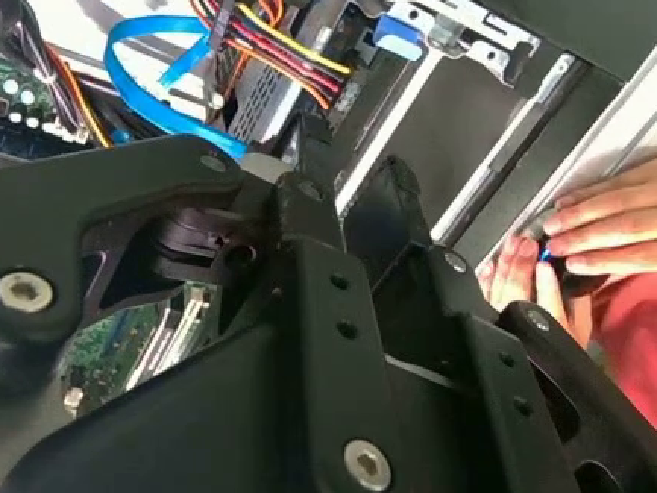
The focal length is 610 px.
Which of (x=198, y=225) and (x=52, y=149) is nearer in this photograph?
(x=198, y=225)

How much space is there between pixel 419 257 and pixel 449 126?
17.9 cm

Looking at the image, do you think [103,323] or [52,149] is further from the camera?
[103,323]

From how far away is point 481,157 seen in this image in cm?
24.1

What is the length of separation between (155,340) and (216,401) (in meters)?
0.319

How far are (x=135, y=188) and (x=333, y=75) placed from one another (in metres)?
0.130

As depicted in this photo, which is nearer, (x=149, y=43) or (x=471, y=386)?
(x=471, y=386)

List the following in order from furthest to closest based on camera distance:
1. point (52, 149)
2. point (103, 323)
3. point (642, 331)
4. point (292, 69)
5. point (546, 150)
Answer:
point (642, 331) → point (103, 323) → point (52, 149) → point (546, 150) → point (292, 69)

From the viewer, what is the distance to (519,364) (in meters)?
0.095

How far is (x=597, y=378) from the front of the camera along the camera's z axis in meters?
0.110

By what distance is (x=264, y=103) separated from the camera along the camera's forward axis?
246 millimetres

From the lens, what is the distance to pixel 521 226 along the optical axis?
51.4 cm

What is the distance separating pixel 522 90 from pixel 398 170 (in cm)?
9.5

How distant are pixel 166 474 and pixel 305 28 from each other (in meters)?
0.196

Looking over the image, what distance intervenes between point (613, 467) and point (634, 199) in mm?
407

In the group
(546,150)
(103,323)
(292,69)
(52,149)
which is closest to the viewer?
(292,69)

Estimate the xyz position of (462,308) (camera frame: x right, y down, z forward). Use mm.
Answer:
(24, 11, 111)

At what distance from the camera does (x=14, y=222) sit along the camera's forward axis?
74mm

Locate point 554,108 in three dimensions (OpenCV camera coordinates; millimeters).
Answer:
(83, -51, 222)

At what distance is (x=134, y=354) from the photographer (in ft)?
1.285

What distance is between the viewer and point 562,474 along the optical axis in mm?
77

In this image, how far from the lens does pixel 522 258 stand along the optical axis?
0.497 metres

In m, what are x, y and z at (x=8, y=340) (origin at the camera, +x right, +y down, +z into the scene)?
(-0.033, 0.010, 0.062)
